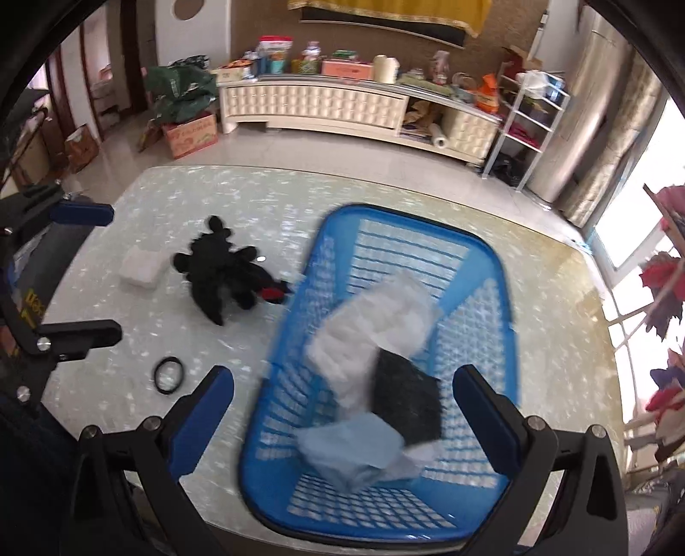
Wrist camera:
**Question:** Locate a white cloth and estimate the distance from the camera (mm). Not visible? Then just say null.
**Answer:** (372,324), 215 millimeters

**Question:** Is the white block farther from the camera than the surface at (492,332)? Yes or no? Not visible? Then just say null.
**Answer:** yes

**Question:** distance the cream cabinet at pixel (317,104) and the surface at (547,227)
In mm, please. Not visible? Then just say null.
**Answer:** approximately 1547 millimeters

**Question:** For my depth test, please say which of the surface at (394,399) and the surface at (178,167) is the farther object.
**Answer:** the surface at (178,167)

